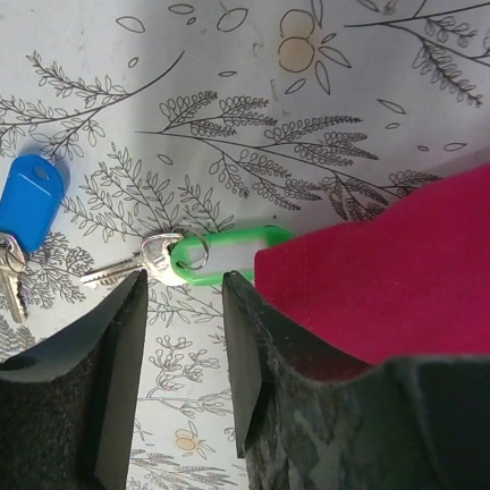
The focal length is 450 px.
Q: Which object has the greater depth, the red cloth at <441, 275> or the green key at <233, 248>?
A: the green key
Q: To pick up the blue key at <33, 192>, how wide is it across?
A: about 2.2 cm
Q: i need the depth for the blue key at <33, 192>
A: about 16.4 cm
